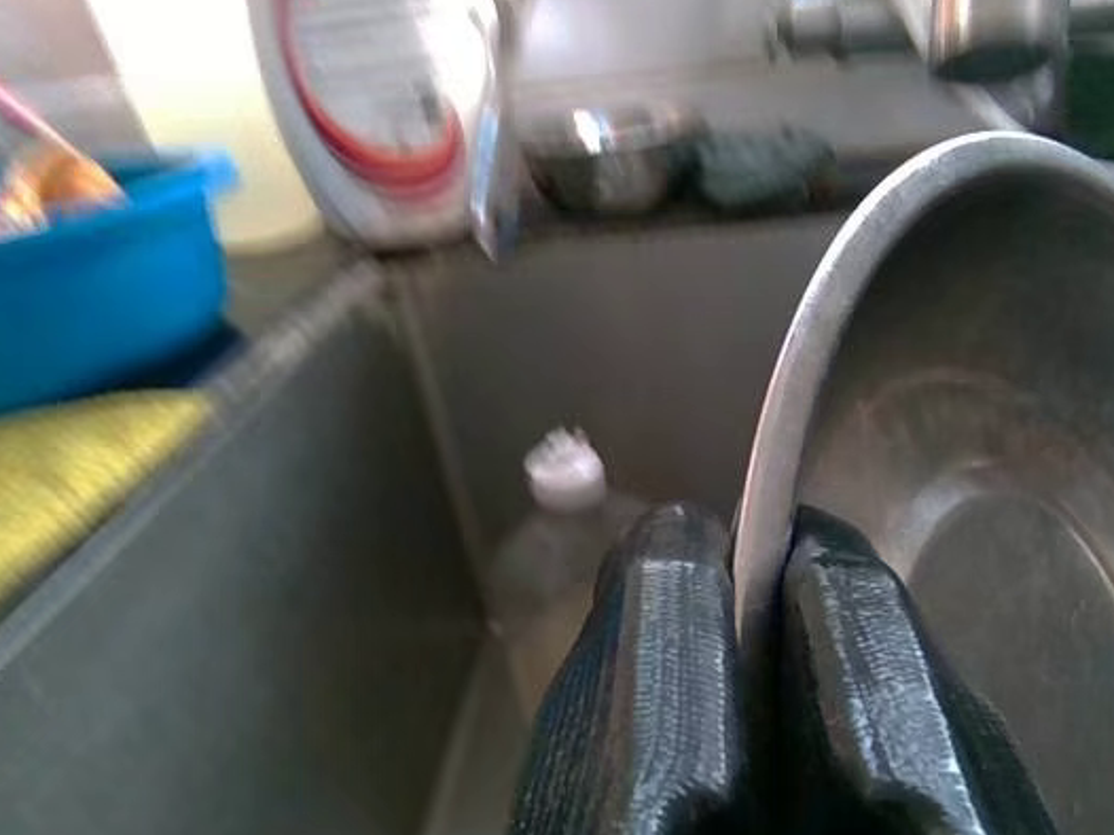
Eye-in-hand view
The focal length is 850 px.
Distance of the small steel bowl at x=608, y=162 from the lens, in inches?
about 14.2 inches
Quick check: the small steel bowl at x=608, y=162 wider than 4 inches?
no
